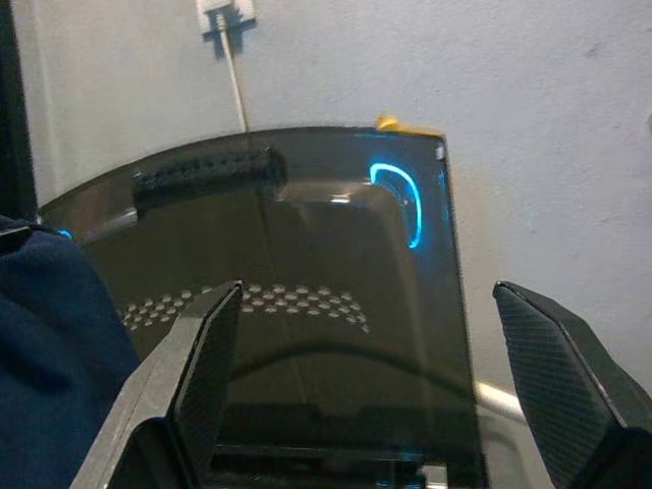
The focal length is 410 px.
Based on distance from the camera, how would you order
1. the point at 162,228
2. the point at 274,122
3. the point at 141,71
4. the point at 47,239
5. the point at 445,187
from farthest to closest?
the point at 141,71, the point at 274,122, the point at 162,228, the point at 445,187, the point at 47,239

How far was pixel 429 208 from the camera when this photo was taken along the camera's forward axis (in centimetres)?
32.4

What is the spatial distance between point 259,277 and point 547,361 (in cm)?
30.2

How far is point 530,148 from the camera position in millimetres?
477

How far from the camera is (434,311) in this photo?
1.078 ft

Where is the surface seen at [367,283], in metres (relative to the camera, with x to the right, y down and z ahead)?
(0.034, 0.037, 0.343)

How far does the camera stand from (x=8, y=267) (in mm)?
177

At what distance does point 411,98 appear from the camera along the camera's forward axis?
1.681ft

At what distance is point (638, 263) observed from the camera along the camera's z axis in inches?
17.87

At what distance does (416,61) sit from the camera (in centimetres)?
51.0

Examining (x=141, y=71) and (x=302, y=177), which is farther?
(x=141, y=71)

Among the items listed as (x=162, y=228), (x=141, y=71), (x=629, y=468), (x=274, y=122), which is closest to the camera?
(x=629, y=468)

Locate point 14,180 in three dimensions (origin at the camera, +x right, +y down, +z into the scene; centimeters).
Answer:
(-45.8, -8.6, 59.9)

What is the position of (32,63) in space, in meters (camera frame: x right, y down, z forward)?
(-0.479, -0.286, 0.664)

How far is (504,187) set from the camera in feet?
1.592

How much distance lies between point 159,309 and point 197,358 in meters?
0.355

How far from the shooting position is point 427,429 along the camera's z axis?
0.336 metres

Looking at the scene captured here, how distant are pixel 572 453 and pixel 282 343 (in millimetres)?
317

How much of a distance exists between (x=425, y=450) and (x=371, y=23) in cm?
48.8

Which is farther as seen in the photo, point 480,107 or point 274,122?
point 274,122

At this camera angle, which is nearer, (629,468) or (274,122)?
(629,468)

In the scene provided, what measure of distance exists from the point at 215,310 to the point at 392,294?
260 millimetres

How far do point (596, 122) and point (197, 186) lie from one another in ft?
1.435
